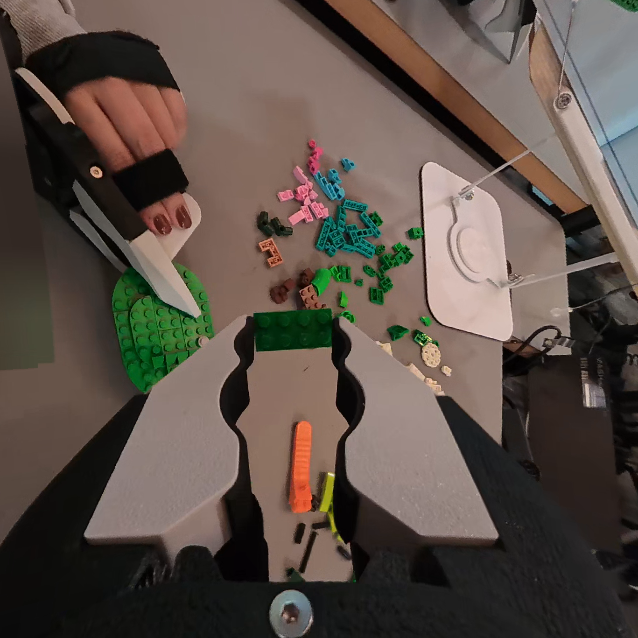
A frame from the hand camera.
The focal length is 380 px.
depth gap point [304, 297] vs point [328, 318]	19.3 cm
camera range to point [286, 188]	38.3 cm
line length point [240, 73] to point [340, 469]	42.2 cm
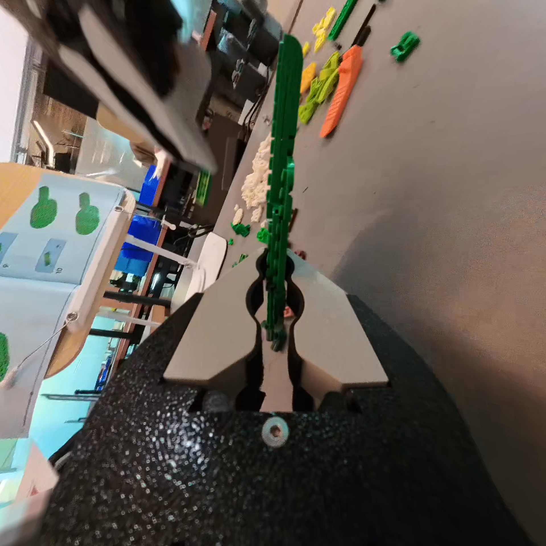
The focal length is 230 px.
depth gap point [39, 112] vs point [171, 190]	120.2 cm
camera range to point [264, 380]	19.2 cm
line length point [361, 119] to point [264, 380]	22.3 cm
